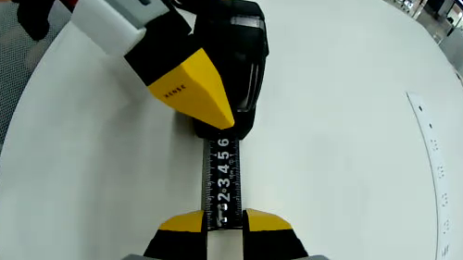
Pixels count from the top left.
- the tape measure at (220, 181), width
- 1.0 inches
